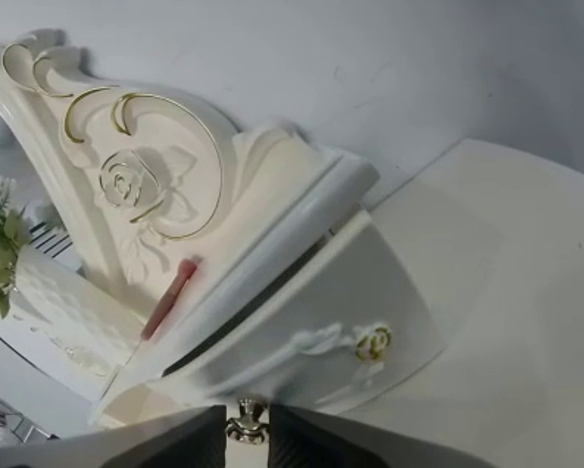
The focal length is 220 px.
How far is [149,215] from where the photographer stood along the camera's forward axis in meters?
0.184

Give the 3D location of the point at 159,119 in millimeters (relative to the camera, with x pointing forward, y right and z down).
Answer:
(169, -106, -104)

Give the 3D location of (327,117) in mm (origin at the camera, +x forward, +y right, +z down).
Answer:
(202, 33, -105)

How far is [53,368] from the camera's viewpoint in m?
0.494

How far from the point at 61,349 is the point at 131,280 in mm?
450

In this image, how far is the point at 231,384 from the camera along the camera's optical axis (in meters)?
0.084

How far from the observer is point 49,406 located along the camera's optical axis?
458mm

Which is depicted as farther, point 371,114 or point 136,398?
point 136,398

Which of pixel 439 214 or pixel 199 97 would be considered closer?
pixel 439 214

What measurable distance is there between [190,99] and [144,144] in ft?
0.189

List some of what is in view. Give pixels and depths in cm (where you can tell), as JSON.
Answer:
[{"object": "small drawer", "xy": [321, 340]}, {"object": "small metal knob", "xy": [247, 426], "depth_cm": 7.9}]

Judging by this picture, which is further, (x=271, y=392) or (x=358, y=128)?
(x=358, y=128)

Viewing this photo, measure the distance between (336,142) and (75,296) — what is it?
320 millimetres

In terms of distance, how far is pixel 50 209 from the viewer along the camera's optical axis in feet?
0.751

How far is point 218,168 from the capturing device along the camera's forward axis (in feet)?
0.617

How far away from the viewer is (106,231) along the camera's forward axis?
204 mm

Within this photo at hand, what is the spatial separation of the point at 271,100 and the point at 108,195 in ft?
0.557

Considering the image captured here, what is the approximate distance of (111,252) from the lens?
0.212 meters
